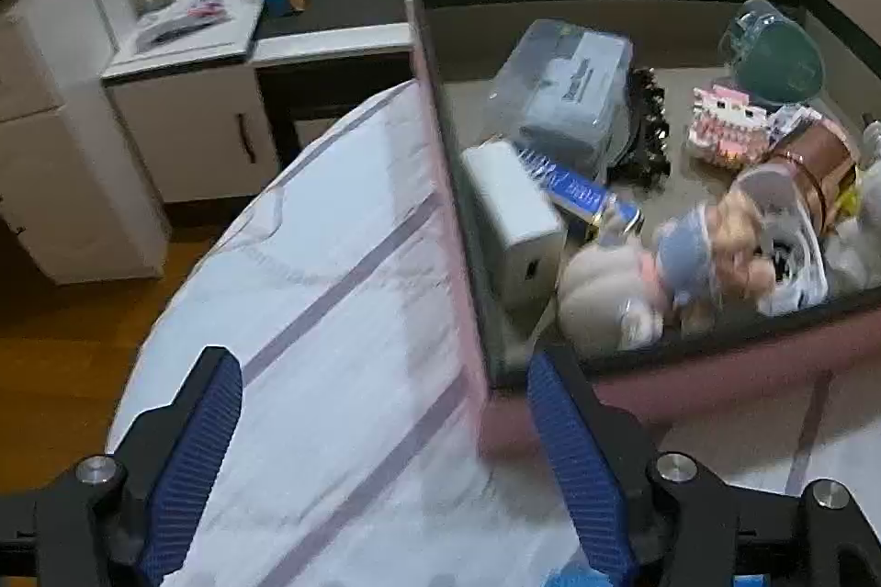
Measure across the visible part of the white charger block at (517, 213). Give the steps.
Actual span ≈ 6.3 cm
Opposite edges: (500, 141), (539, 301)
Span in pixels = √((539 - 500)² + (301 - 141)²) = 165 px
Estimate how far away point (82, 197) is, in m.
0.987
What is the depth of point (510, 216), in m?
0.189
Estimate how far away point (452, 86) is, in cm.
31.3
